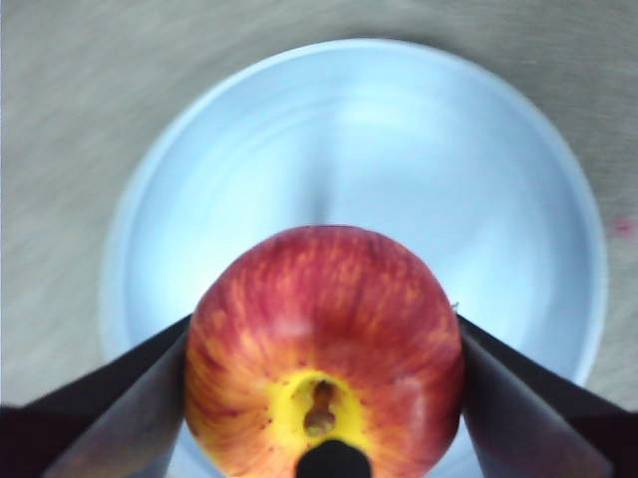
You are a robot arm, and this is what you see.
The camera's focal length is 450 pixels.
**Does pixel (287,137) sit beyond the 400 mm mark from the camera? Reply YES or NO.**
NO

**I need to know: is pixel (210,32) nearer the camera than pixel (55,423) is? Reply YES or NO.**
NO

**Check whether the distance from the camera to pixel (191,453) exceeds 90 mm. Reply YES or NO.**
YES

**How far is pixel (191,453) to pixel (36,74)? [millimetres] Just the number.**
189

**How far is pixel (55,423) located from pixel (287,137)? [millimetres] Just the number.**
154

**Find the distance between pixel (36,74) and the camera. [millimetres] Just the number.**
205

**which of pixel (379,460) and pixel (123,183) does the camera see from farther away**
pixel (123,183)

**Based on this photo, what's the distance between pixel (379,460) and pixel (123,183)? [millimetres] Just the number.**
171

